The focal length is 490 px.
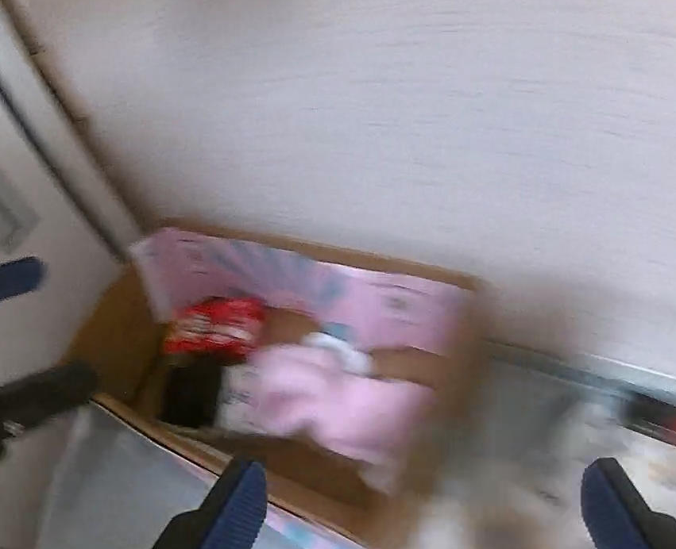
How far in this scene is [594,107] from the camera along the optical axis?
0.559 feet

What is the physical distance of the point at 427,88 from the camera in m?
0.209

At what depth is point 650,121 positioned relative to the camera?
15.9 cm

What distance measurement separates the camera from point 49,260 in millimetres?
385

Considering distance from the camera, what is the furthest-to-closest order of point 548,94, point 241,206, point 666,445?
point 241,206 → point 666,445 → point 548,94

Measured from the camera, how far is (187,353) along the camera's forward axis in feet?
1.347

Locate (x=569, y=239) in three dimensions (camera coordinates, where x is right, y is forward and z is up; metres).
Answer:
(0.115, 0.227, 0.020)

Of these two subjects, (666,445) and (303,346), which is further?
(303,346)

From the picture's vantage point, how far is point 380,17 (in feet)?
0.632

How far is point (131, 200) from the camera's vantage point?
43.1 cm

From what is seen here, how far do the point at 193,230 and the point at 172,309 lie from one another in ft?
0.265

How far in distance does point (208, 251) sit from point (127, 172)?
10.5cm

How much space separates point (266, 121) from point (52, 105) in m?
0.226

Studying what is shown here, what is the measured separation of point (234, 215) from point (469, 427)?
0.231 meters

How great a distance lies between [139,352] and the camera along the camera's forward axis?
1.379ft

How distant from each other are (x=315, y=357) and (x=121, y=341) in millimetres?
186

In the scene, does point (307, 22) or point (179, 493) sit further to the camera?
point (179, 493)

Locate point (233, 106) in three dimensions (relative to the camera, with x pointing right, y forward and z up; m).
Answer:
(-0.066, 0.282, 0.102)

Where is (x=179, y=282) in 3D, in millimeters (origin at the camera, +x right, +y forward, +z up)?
(-146, 436, -4)

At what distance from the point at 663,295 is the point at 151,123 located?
35.1 cm

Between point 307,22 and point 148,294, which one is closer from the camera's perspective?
point 307,22

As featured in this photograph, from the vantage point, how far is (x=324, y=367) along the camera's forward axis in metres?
0.349

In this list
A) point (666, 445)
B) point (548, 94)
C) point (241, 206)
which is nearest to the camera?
point (548, 94)
